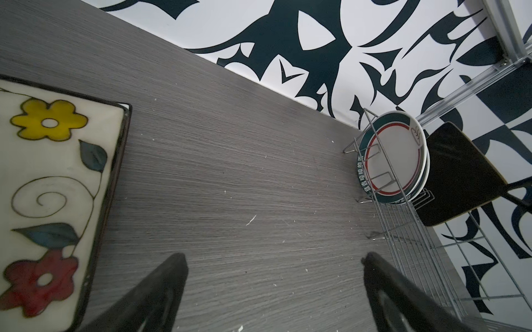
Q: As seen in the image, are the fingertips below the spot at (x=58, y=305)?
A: no
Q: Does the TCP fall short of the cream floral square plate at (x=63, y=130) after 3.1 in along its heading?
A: yes
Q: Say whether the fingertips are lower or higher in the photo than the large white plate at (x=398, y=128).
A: lower
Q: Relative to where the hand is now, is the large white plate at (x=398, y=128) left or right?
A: right
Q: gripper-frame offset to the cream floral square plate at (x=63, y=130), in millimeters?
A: 214 mm left, 26 mm up, 125 mm forward
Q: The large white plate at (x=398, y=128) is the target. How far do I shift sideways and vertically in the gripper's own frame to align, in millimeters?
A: 289 mm right, 44 mm down
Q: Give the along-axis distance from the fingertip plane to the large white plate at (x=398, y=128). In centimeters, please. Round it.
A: 34 cm
